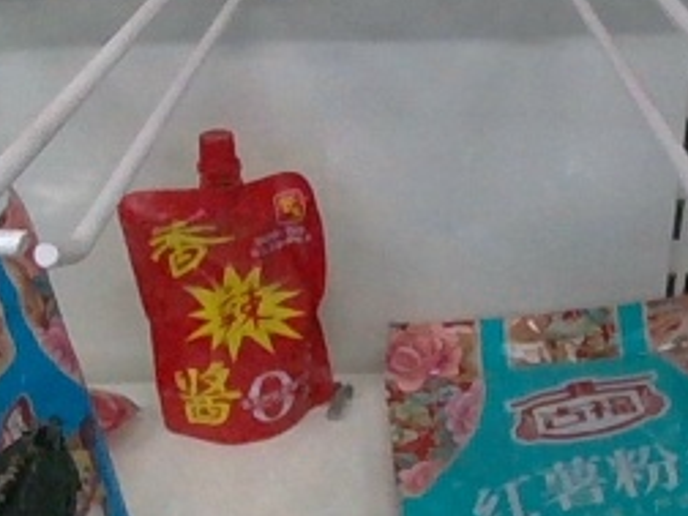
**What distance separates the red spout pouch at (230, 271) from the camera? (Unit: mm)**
553 mm, roughly.

